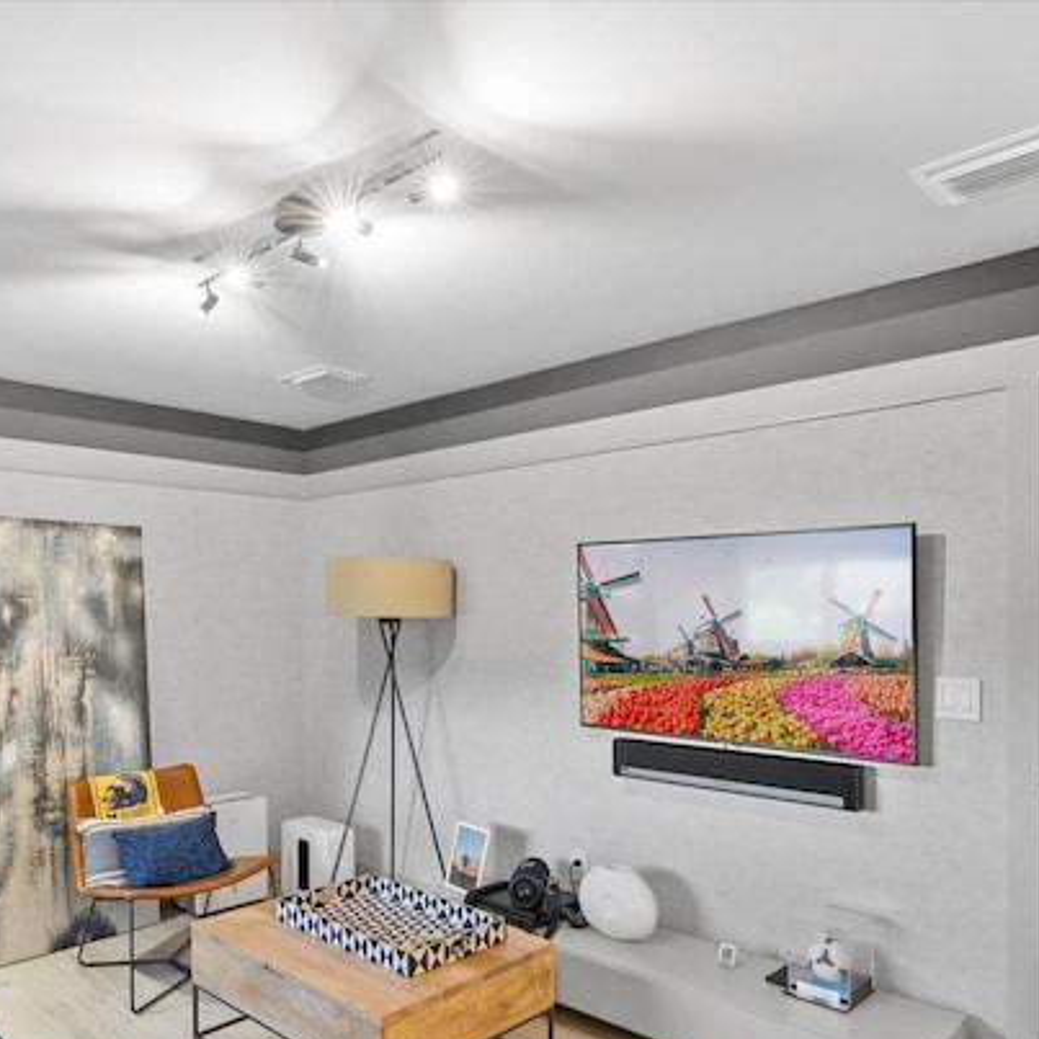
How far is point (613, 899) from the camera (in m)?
3.307
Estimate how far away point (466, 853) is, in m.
4.074
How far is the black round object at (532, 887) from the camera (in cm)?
352.5
